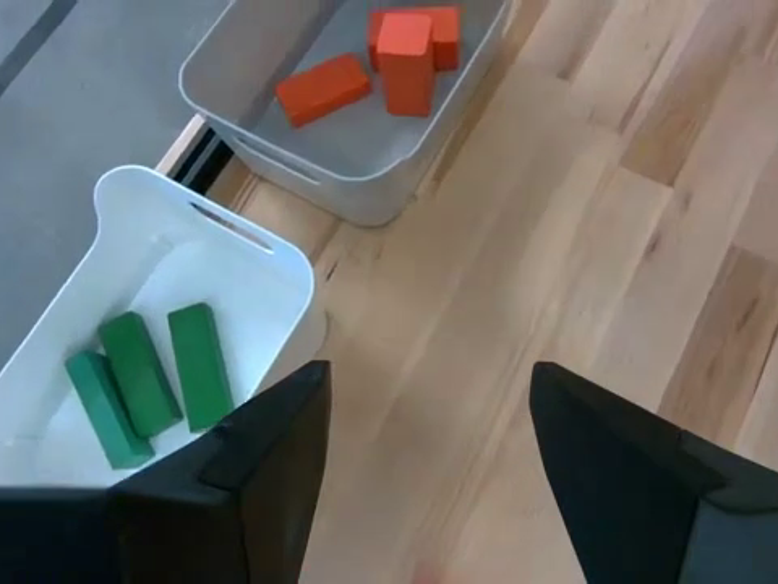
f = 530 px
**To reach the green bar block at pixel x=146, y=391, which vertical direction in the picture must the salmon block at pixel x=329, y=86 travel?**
down

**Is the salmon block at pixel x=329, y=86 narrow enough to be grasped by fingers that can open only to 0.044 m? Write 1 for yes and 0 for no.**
1

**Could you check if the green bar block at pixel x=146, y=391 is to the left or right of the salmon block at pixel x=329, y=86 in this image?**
left

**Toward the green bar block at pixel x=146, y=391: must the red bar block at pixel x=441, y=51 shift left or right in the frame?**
left

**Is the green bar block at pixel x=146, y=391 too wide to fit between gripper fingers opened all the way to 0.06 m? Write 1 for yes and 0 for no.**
0

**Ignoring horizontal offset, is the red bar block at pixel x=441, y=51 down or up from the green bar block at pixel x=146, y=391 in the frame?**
up

